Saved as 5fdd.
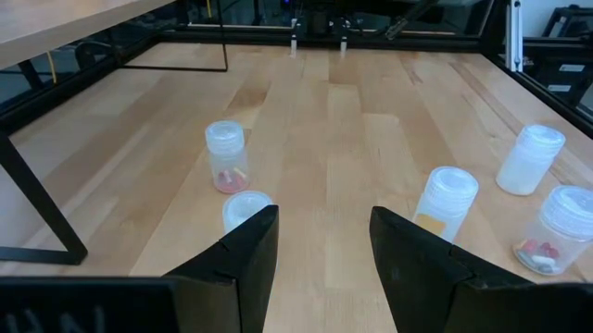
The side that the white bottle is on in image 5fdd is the right.
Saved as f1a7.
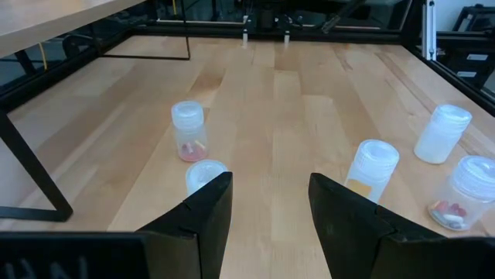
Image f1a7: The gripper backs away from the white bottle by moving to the left.
